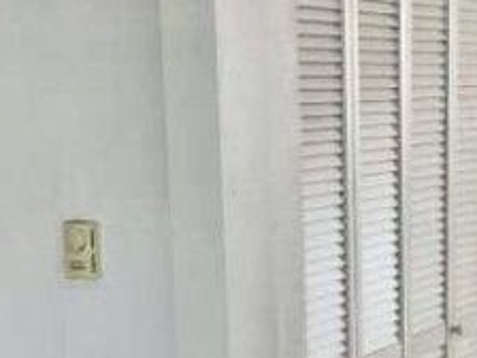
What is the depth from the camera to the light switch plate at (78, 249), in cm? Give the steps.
Edges: (80, 219), (81, 280)
True size parallel to the image plane ≈ 11.9 cm
Size in the image = √((81 - 80)² + (280 - 219)²) = 61 px
Focal length ≈ 1410 px
Depth = focal length · true size / size in the image = 1410 · 11.9 / 61 = 275.1 cm
